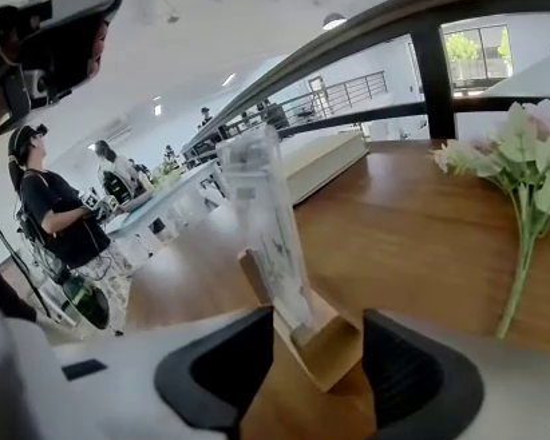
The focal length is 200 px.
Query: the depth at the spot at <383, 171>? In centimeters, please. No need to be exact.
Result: 28 centimeters
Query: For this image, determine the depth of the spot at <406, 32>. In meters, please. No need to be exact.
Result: 0.24 meters
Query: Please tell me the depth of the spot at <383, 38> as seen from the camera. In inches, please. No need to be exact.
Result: 11 inches
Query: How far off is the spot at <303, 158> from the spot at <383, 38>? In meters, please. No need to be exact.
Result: 0.31 meters
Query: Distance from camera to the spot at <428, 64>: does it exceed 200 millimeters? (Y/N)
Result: Y
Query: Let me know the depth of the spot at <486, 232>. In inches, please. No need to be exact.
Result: 4 inches
